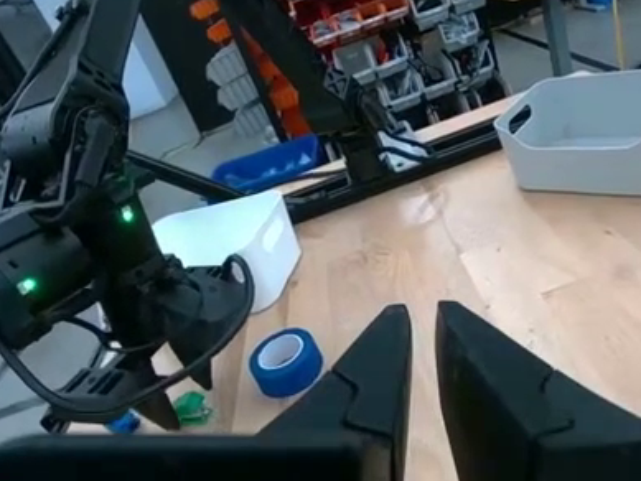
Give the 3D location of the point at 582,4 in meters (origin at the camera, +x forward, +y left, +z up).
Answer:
(3.768, -1.950, 1.761)

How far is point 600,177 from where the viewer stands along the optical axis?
1.657 ft

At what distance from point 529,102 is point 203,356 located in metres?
0.473

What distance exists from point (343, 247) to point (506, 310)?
245 mm

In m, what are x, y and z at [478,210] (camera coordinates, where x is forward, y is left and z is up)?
(0.591, -0.180, 0.034)

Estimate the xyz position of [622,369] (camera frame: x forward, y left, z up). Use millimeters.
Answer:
(344, -204, -88)

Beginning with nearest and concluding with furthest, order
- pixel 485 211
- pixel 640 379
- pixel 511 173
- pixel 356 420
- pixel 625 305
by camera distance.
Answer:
pixel 356 420 < pixel 640 379 < pixel 625 305 < pixel 485 211 < pixel 511 173

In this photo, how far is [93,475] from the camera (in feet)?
0.122

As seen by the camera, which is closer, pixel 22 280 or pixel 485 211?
pixel 22 280

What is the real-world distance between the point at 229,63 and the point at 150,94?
2561mm

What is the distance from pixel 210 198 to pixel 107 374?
357mm

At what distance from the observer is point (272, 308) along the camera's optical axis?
58.7 cm

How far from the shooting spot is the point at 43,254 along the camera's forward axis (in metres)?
0.355

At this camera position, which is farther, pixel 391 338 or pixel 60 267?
pixel 60 267

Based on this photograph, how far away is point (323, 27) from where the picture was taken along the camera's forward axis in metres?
2.222

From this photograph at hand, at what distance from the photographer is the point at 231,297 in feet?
1.409

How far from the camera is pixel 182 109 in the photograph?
4.926 meters

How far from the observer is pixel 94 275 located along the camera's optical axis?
389mm

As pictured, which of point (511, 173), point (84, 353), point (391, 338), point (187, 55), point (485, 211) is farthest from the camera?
point (187, 55)

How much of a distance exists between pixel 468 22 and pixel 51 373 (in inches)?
91.36

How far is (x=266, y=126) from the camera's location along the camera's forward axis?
115.10 inches

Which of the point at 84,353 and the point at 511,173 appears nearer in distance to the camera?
the point at 511,173

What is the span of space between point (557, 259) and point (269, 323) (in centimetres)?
29.3
